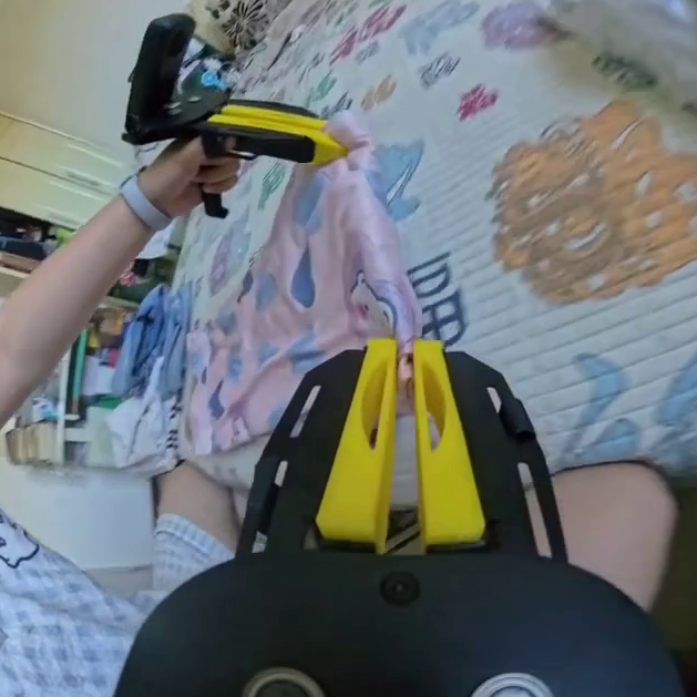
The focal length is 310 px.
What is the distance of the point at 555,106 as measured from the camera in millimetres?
169

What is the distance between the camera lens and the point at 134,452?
584 mm

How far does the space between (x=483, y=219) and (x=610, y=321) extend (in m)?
0.119

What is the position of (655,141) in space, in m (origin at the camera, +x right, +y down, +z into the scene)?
(0.203, -0.148, 0.114)

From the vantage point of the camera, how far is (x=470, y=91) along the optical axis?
232 millimetres

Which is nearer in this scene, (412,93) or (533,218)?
(533,218)

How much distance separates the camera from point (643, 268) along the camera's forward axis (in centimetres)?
12.4

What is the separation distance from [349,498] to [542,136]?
271mm

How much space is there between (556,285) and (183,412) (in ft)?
2.181

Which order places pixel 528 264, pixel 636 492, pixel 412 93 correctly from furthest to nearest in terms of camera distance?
pixel 412 93 > pixel 528 264 > pixel 636 492

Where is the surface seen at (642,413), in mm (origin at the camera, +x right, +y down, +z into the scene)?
(155, 36, 116)

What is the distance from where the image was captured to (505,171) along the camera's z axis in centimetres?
19.8

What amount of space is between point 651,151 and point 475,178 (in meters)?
0.140

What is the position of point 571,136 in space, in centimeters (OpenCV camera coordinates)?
(15.8, -16.1, 16.0)

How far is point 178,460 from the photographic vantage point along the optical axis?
577 mm

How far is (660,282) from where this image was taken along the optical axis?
0.116 metres

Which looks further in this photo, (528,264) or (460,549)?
(528,264)

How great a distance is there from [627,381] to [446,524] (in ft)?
0.485

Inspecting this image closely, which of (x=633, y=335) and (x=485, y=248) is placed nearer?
(x=633, y=335)

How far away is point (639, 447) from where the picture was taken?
0.116 m

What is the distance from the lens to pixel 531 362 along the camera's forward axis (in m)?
0.167

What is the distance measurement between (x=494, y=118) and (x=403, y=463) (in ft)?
0.999

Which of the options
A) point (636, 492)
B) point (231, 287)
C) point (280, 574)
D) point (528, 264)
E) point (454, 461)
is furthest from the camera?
point (231, 287)
